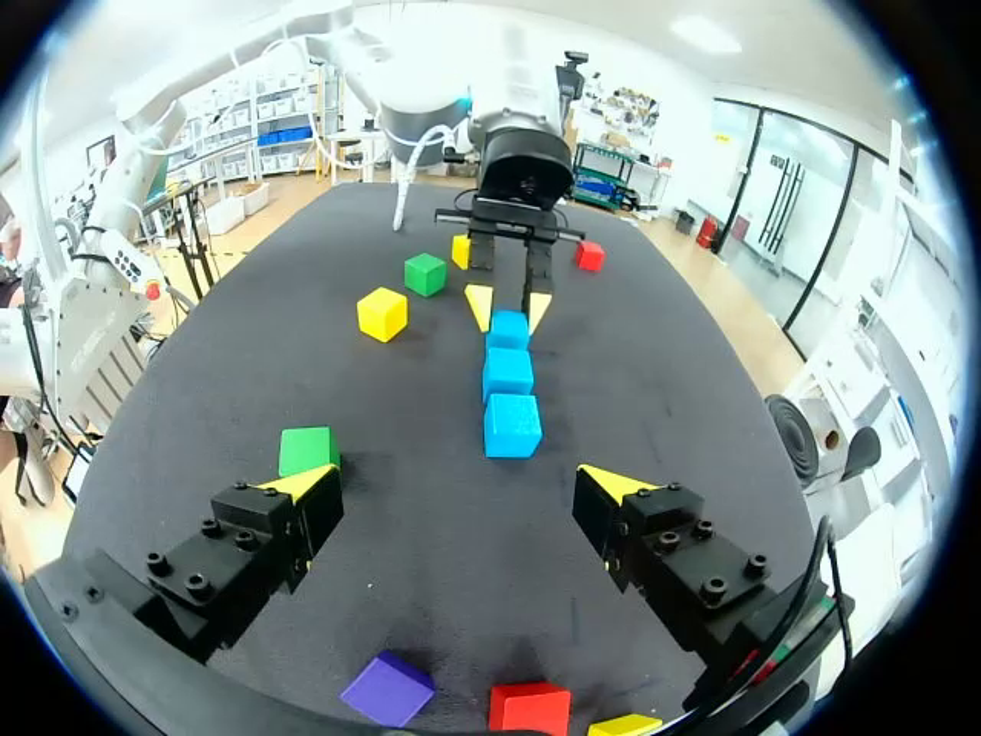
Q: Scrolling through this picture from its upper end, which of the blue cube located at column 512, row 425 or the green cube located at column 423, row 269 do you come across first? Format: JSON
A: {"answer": "the green cube"}
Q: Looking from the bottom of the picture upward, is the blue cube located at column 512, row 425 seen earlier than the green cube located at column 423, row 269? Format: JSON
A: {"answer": "yes"}
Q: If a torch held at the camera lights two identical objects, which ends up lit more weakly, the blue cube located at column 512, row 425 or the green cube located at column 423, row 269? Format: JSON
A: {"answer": "the green cube"}
